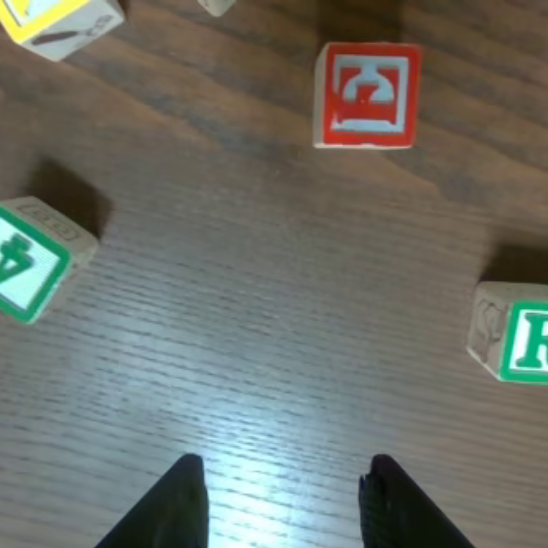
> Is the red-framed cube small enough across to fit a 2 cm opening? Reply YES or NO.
NO
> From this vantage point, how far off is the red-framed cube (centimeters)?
Somewhere near 16.3 cm.
